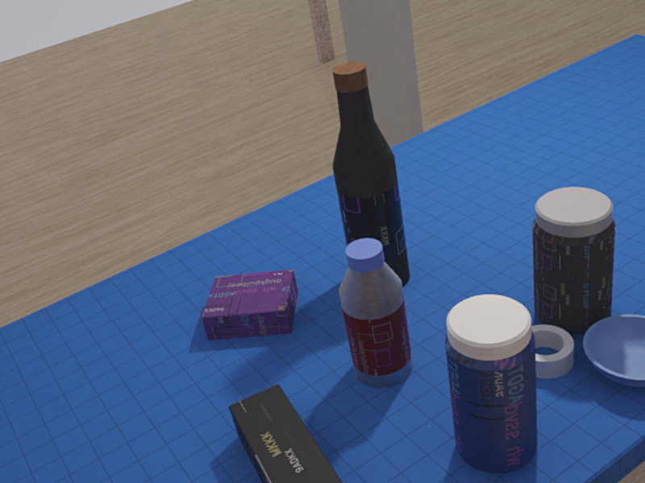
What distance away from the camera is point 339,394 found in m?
0.653

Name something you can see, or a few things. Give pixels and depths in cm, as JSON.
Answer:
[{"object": "jar", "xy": [573, 258], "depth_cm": 61.9}, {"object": "box", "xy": [251, 305], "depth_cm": 73.5}]

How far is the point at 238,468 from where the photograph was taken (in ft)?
1.973

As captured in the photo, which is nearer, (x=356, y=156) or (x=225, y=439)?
(x=225, y=439)

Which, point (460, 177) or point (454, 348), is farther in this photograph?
point (460, 177)

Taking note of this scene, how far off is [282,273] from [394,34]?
60.02 inches

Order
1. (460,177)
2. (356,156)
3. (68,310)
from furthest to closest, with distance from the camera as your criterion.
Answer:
(460,177) → (68,310) → (356,156)

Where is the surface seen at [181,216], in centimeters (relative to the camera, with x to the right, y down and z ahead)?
(-47.5, -8.3, 252.3)

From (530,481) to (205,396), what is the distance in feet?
0.957

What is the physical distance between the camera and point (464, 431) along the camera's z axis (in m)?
0.542

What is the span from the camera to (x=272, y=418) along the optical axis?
0.591 meters

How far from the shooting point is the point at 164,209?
2.587 metres

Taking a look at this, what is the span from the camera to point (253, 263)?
2.799 feet

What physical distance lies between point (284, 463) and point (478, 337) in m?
0.173

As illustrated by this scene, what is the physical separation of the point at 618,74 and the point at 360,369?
0.724m

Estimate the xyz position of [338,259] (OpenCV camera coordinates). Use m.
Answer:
(0.017, 0.020, 0.831)

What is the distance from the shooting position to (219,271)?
851mm

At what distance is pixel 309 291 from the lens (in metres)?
0.790
